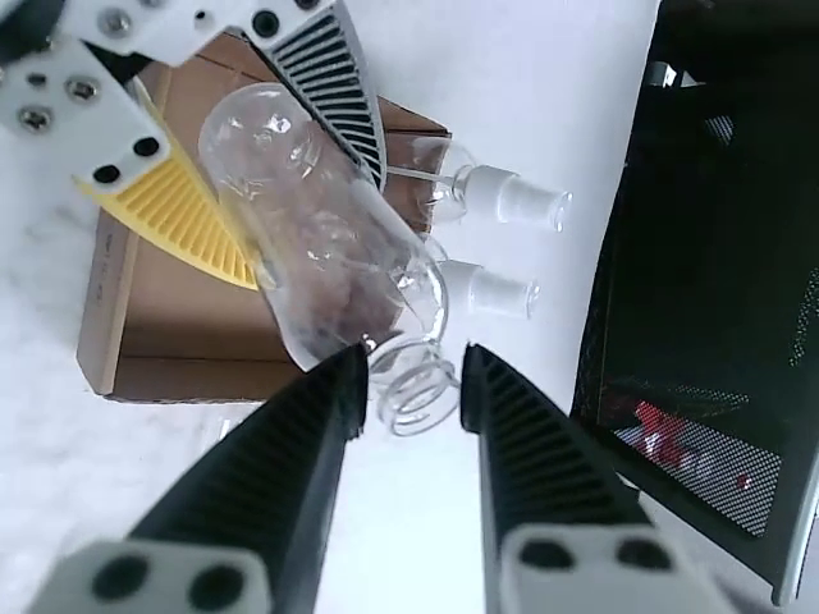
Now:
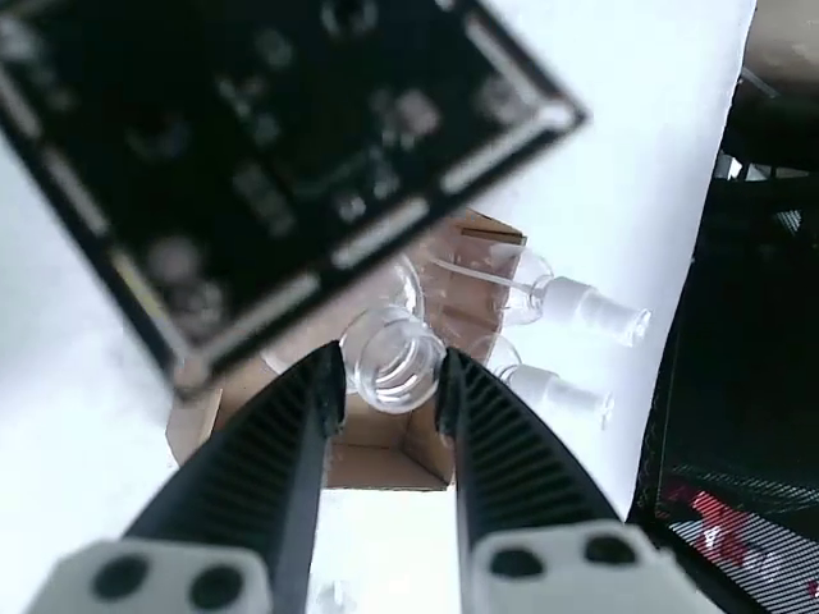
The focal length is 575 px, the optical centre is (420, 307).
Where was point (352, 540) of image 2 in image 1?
hidden
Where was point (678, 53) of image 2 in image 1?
out of view
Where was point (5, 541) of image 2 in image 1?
out of view
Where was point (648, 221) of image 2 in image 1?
[491, 120]
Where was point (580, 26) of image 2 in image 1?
out of view
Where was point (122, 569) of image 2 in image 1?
on the gripper
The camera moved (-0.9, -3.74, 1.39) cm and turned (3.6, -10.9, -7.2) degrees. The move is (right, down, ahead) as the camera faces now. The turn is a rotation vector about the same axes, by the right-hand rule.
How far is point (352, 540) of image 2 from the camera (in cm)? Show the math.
In image 1: hidden, so can't triangulate
Depth by eye ≈ 33.3 cm
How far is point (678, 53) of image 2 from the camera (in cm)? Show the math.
In image 1: out of view, so can't triangulate
Depth by eye ≈ 35.2 cm
